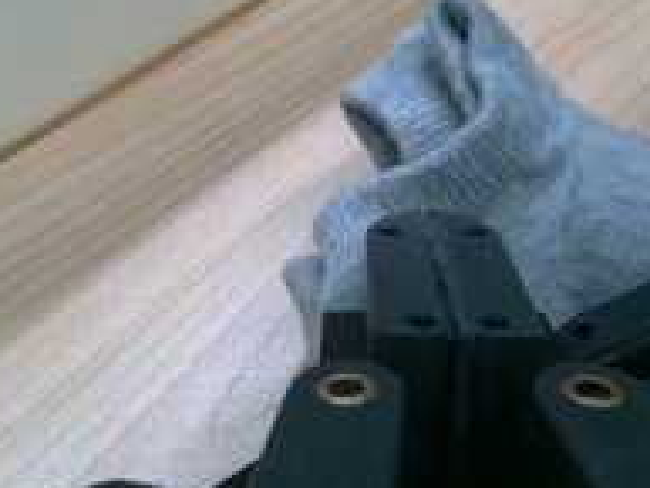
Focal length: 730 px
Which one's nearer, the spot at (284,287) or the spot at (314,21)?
spot at (284,287)
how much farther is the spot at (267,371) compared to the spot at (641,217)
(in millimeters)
30
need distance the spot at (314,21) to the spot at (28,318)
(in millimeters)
107
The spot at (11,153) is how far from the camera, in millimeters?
170
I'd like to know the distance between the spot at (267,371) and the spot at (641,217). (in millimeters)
70
